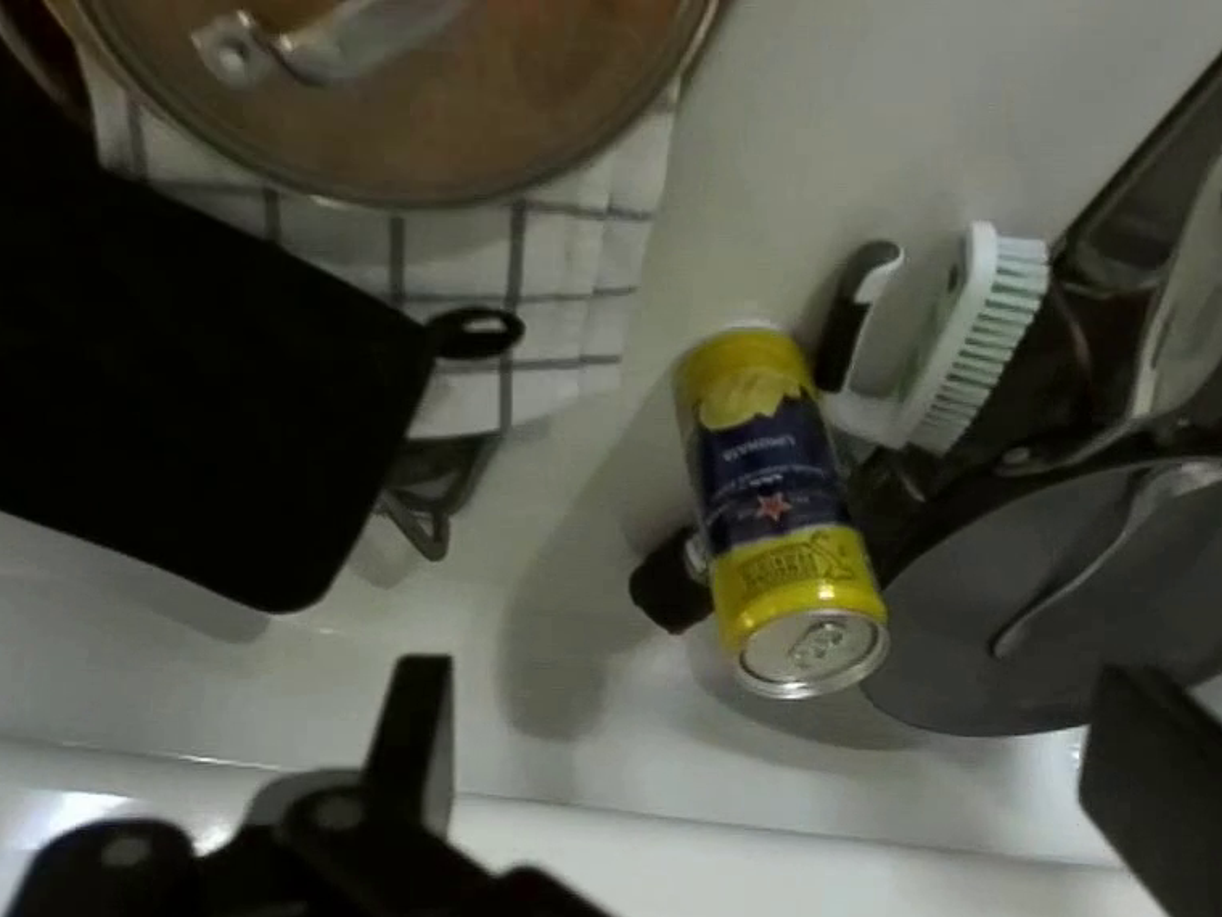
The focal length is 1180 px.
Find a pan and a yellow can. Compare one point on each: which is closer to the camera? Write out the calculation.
Pan: at (1200, 596), depth ~ 55.5 cm
Yellow can: at (782, 481), depth ~ 42.0 cm
Comparison: 42.0 < 55.5
Closer to the camera: yellow can
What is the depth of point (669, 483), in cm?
54.7
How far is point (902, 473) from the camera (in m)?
0.532
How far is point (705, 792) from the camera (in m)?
0.649
